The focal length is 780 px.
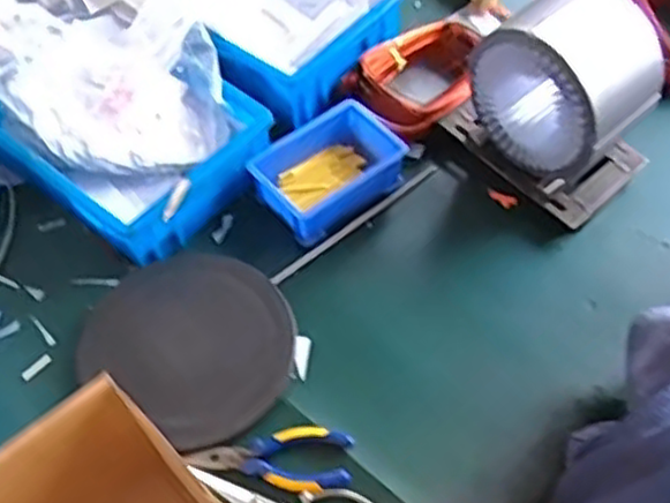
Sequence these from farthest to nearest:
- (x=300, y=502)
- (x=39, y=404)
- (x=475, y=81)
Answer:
(x=475, y=81) → (x=39, y=404) → (x=300, y=502)

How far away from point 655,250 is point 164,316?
51.8 centimetres

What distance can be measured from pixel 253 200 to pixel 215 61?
143 millimetres

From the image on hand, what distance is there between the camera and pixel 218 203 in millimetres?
806

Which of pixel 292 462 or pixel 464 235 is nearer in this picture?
pixel 292 462

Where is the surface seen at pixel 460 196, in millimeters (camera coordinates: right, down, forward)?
(139, -57, 852)

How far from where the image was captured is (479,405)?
0.73 meters

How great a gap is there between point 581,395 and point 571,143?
0.24 meters

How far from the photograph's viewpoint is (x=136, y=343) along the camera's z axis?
73.8cm

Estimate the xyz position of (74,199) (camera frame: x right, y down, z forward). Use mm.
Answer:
(-244, -46, 762)

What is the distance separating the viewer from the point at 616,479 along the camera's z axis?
0.58 metres

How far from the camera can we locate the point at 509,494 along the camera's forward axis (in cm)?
67.2

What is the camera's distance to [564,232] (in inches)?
31.81

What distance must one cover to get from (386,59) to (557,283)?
1.040 ft

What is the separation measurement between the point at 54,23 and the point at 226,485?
490 millimetres

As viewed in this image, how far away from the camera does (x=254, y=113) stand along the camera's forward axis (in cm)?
82.1

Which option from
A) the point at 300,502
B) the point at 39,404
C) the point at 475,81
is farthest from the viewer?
the point at 475,81

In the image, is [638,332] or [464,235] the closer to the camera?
[638,332]

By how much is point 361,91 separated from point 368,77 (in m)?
0.02

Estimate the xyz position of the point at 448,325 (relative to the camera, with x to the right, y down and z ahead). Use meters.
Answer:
(0.115, 0.076, 0.771)

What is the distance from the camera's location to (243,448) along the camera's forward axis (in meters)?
0.67

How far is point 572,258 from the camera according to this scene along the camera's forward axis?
0.81m
